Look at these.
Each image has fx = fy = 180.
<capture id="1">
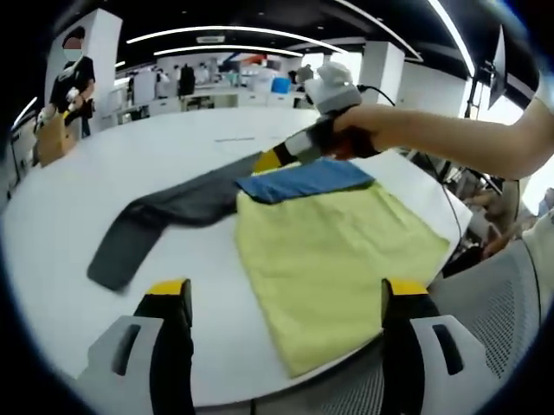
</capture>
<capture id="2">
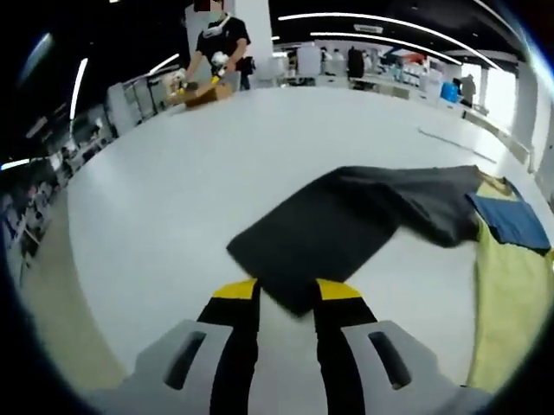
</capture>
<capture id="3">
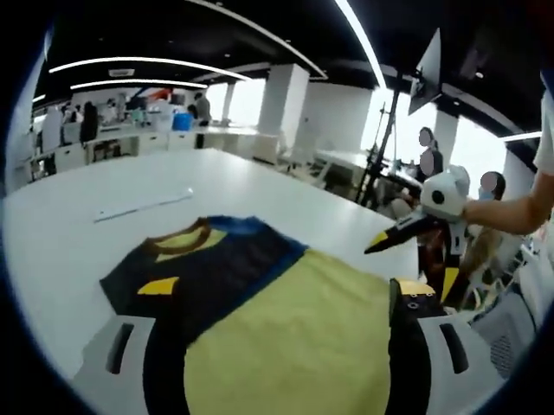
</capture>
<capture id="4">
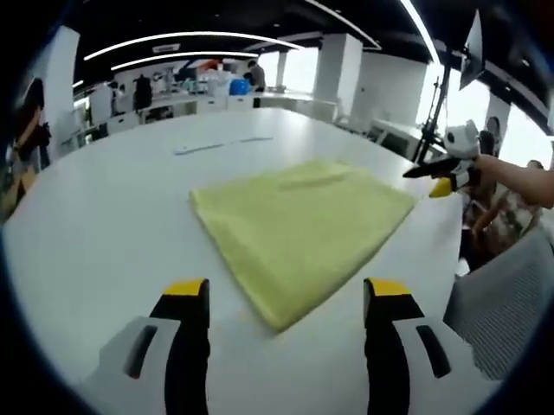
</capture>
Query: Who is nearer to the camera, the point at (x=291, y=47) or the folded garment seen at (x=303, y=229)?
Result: the folded garment seen at (x=303, y=229)
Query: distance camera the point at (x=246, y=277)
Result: about 16.7 cm
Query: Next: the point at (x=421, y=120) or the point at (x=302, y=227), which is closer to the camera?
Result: the point at (x=302, y=227)
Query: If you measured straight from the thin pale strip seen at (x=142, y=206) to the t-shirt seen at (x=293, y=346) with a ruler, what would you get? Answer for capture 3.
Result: about 43.1 cm
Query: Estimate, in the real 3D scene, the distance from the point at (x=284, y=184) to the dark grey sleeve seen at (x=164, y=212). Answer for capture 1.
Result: about 21.5 cm
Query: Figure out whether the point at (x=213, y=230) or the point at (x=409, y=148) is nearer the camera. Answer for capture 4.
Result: the point at (x=213, y=230)
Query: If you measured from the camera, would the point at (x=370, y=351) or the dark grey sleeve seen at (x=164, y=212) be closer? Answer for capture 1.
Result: the point at (x=370, y=351)
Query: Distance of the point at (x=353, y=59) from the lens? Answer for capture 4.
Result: about 318.6 cm
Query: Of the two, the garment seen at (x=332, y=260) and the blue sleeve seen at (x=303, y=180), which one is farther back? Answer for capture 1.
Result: the blue sleeve
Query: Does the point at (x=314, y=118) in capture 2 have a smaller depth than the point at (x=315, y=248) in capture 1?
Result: nope
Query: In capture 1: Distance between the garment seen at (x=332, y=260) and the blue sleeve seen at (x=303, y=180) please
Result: about 18.1 cm
